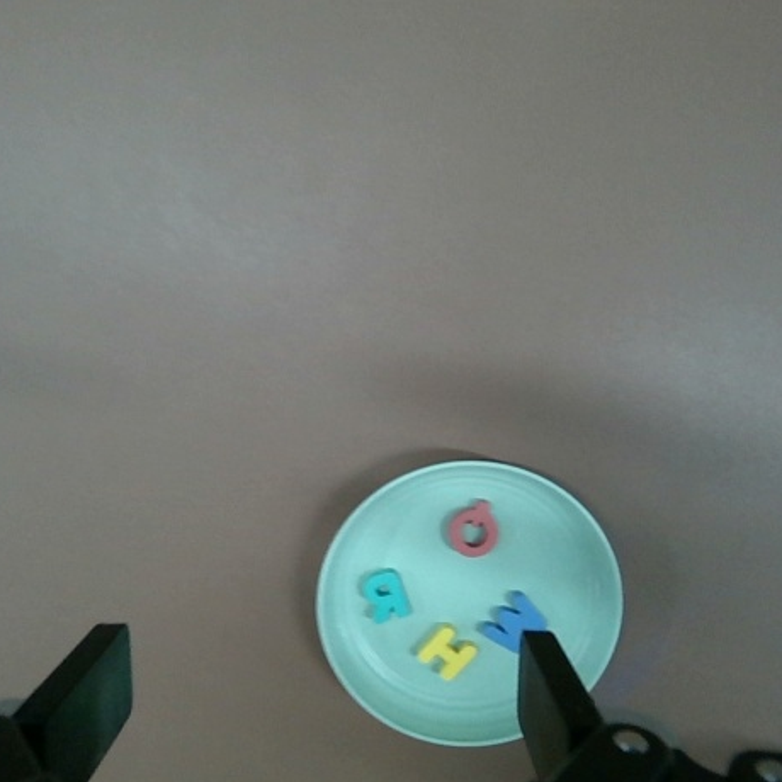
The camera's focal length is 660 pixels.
**how far left or right do the fingers have to go to be in line with the mint green plate located at (553, 555)
Measure in cm. Write numbers in words.**
Right: fourteen centimetres

**Would a 10 centimetres advance of the TCP along its approach vector fall short of the mint green plate located at (553, 555)? Write 1 for yes and 0 for no.**
1

